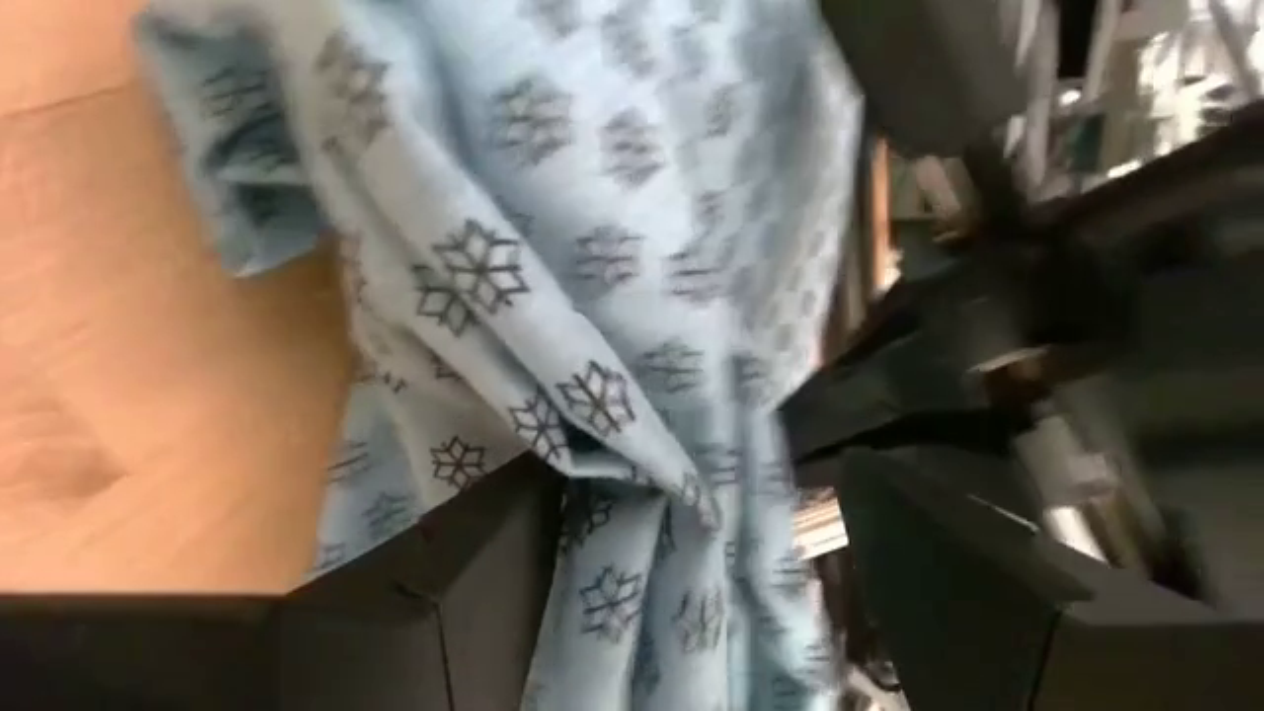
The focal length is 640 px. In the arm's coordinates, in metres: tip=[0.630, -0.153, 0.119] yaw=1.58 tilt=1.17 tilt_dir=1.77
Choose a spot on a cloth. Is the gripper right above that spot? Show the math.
Cloth: at (567, 160)
Where the gripper would land: (328, 422)
Offset right in the picture: about -0.015 m, after correcting for the viewing angle (in raw pixels, the point is right of the landing spot)
Offset up in the picture: about 0.051 m
Picture right, in the arm's axes = (cos(yaw), sin(yaw)) = (cos(1.58), sin(1.58)) = (-0.009, 1.000)
Picture up, in the arm's axes = (-sin(yaw), cos(yaw)) = (-1.000, -0.009)
Move = offset right * picture right + offset up * picture up = -0.015 * (-0.009, 1.000) + 0.051 * (-1.000, -0.009) = (-0.051, -0.015) m
New position = tip + move = (0.630, -0.153) + (-0.051, -0.015) = (0.579, -0.168) m
Distance to move = sqrt((-0.051)^2 + (-0.015)^2) = 0.053 m
Lined up (within 0.02 m)? 0.053 >= 0.02, so no
